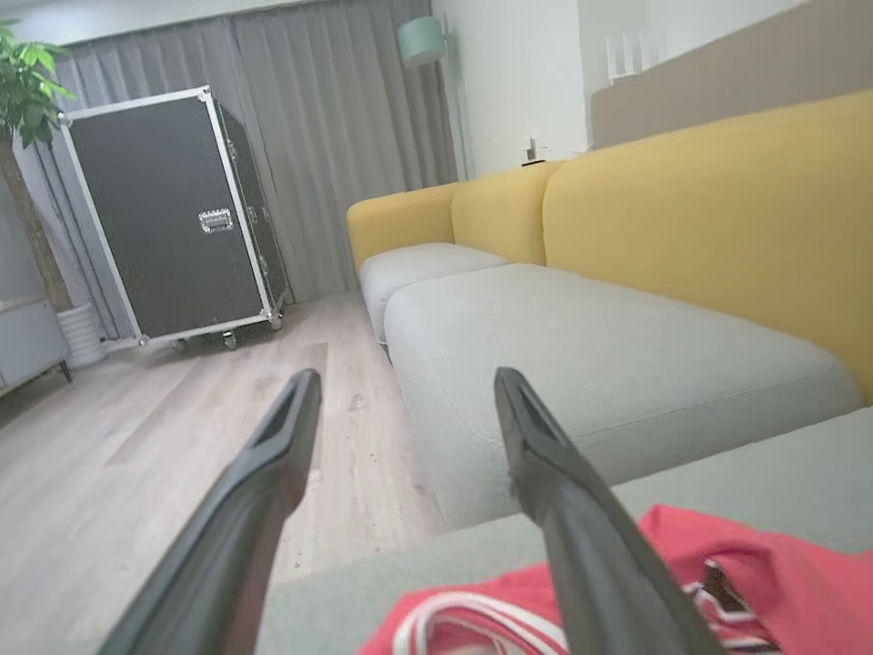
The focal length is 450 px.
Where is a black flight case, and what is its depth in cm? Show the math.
Position in the image: (177, 219)
Edges: (140, 99), (205, 335)
Size in the image = sqrt((205 - 140)^2 + (335 - 99)^2) = 245 px
Real size: about 116.7 cm
Distance from the camera = focal length * real size / size in the image = 450 * 116.7 / 245 = 214.3 cm
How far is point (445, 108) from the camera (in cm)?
335.5
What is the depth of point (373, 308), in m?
1.903
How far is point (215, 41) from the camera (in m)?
2.986
